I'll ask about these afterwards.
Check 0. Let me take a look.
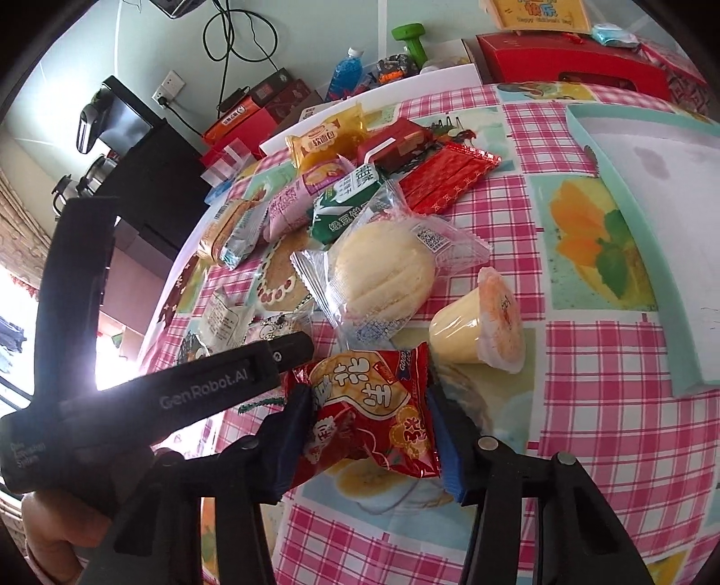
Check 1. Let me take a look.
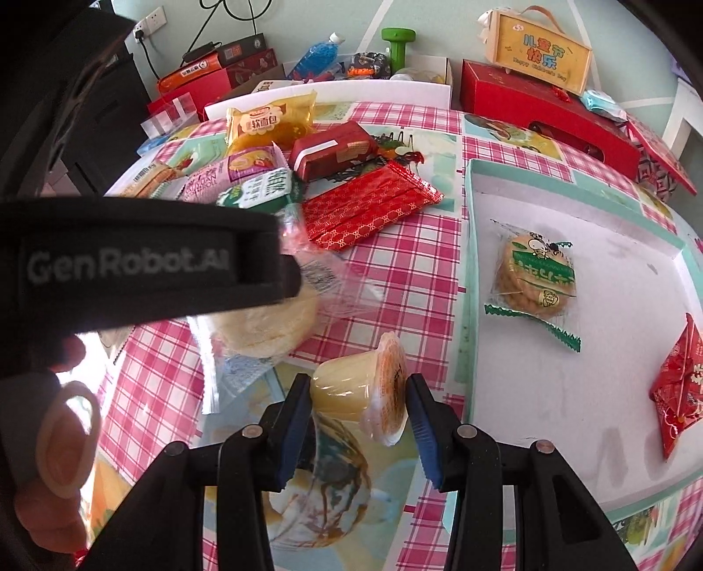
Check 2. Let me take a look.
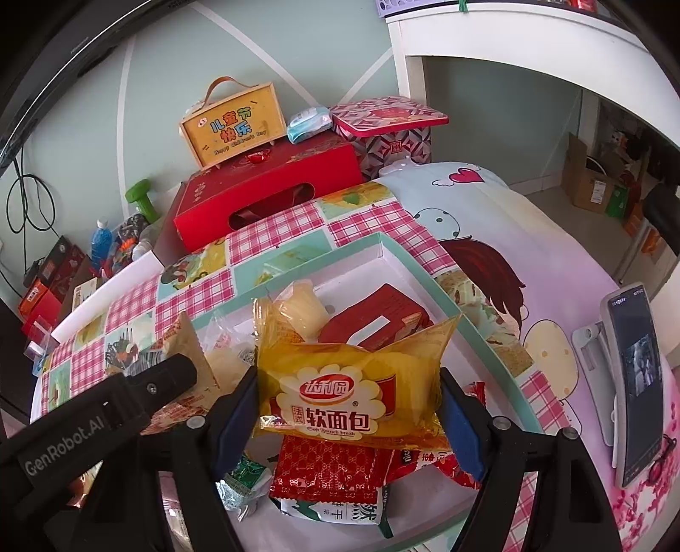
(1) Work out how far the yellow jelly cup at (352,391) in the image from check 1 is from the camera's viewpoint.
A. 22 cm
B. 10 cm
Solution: B
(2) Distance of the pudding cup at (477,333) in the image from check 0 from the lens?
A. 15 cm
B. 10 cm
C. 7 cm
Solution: B
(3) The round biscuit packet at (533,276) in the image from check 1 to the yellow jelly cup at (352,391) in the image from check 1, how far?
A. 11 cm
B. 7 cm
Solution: A
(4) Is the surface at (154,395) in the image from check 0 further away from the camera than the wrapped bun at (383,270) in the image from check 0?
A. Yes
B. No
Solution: B
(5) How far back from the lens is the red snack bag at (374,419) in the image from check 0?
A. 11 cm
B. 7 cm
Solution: A
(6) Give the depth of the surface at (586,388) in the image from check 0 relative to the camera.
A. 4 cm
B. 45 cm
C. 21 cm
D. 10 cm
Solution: D
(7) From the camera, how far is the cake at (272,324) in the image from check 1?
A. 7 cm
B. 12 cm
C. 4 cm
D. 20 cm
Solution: B
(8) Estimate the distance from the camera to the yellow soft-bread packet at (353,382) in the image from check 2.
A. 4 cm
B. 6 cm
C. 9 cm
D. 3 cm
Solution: C
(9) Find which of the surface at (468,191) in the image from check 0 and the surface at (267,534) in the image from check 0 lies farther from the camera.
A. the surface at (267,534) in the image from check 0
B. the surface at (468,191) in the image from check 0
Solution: B
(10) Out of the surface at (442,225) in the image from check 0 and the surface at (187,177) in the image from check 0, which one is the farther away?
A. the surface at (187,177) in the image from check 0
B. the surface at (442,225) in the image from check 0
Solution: A
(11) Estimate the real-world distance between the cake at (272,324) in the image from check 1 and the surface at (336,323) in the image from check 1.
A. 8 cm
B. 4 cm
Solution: B
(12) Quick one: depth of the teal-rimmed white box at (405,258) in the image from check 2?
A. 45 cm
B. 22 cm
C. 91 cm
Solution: B
